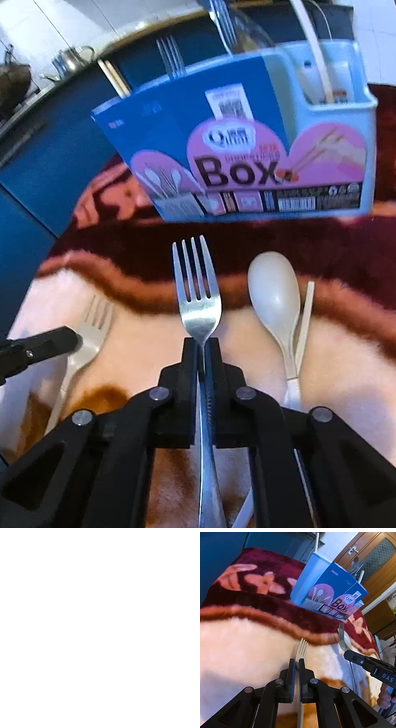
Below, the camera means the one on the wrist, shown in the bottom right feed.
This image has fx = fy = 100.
Give the depth of point <301, 664> relative to the camera.
It's 105mm away.
Taking the cream plastic fork at <302, 648> as the closer one, how much farther is point <275, 597>?
Point <275, 597> is 34mm farther back.
I wonder if point <234, 647> is further away from the camera than point <259, 584>. (yes/no)
No
What is the distance between the camera and point <283, 575>?
Approximately 251mm.
